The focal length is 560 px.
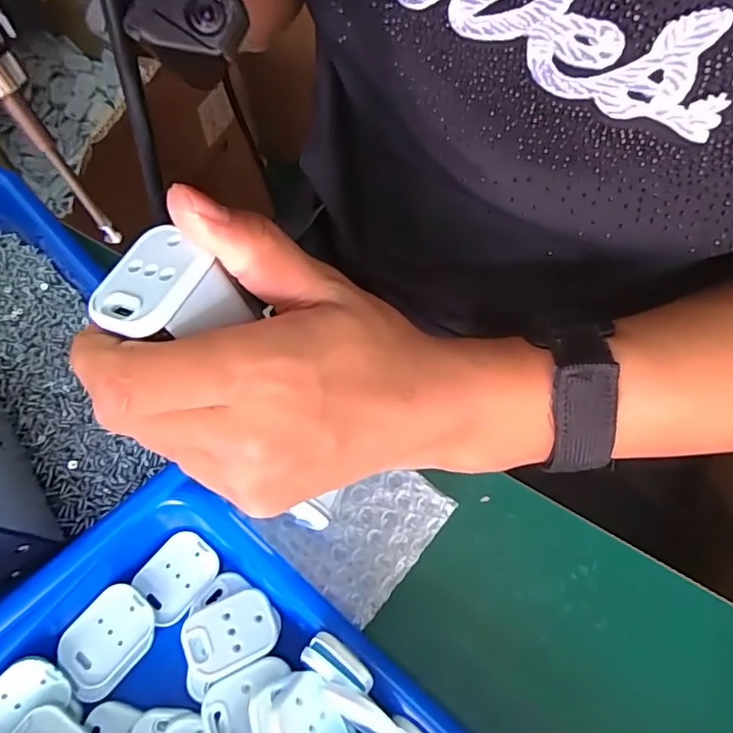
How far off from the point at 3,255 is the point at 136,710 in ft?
0.871

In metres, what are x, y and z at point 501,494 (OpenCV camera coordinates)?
(0.071, 0.067, 0.292)

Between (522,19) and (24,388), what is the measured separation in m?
0.290

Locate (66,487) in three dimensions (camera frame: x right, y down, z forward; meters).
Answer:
(-0.150, 0.061, 0.279)

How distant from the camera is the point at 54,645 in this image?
9.64 inches

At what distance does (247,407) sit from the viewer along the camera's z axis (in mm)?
166

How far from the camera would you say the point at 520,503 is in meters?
0.290

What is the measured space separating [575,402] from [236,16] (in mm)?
167

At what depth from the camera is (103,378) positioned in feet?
0.498

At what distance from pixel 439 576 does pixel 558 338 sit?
0.132 meters

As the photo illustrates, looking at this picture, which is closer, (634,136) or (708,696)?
(634,136)

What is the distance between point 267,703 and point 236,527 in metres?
0.075

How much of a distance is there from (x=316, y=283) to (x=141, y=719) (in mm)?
199

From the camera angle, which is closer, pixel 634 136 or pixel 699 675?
pixel 634 136

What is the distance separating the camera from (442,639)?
0.846 ft

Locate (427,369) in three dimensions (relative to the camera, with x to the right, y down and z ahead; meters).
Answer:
(0.023, 0.001, 0.208)

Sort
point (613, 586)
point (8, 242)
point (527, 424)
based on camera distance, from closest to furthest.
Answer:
point (527, 424) < point (613, 586) < point (8, 242)

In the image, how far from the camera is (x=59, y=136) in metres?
0.842

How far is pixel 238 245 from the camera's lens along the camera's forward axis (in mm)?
167

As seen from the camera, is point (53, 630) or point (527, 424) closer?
point (527, 424)

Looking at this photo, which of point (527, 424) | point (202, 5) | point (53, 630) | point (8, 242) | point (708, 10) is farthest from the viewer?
point (8, 242)

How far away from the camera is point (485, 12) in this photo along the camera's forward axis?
0.172 metres

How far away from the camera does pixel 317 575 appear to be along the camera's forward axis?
0.271 meters
